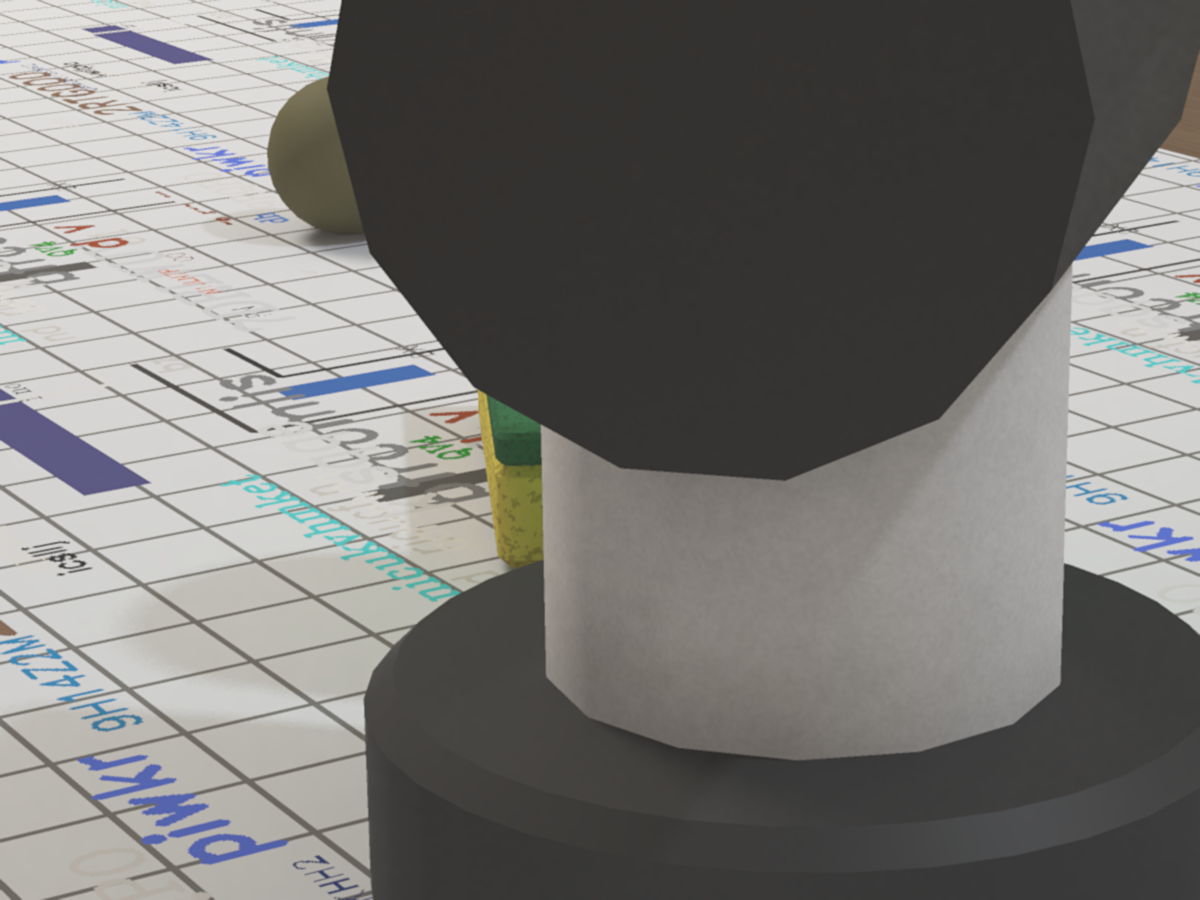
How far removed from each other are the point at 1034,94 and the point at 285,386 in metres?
0.355

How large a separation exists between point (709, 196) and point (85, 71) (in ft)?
2.281

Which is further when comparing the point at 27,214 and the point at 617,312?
the point at 27,214

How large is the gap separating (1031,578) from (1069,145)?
0.075 metres

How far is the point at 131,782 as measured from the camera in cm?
48.5

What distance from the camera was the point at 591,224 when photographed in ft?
1.221

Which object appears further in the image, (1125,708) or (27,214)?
(27,214)

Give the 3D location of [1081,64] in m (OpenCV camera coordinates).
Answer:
(0.052, -0.041, 0.349)

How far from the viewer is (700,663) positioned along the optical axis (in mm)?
400

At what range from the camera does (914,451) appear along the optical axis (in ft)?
1.281

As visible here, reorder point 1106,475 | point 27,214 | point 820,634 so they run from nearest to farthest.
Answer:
point 820,634
point 1106,475
point 27,214

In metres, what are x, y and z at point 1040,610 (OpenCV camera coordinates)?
(0.056, 0.020, 0.413)

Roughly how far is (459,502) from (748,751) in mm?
215

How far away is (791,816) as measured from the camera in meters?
0.384

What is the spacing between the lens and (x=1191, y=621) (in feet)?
1.784

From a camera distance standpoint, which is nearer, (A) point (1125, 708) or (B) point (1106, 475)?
(A) point (1125, 708)

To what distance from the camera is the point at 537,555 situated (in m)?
0.572

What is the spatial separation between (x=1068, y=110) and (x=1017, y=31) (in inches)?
0.40

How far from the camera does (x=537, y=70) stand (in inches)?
14.51

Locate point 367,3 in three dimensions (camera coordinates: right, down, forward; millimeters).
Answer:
(-27, -51, 373)

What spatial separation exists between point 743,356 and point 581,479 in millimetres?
42

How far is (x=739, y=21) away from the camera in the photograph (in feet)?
1.180

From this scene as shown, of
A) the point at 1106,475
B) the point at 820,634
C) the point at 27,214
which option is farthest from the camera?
the point at 27,214
